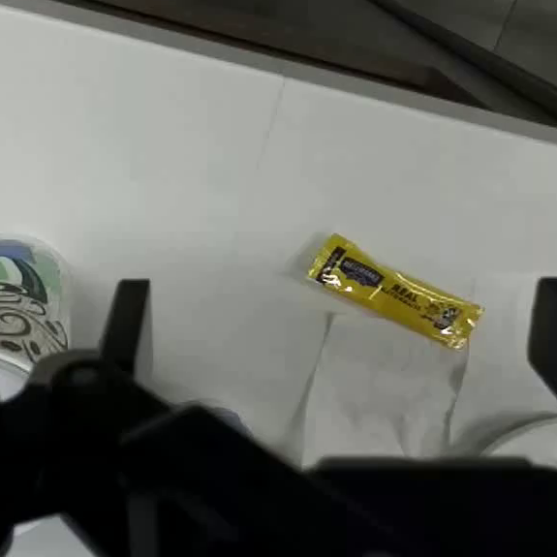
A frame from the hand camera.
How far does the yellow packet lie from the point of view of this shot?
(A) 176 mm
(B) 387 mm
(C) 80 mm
B

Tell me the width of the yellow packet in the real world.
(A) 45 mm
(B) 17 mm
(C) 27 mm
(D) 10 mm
C

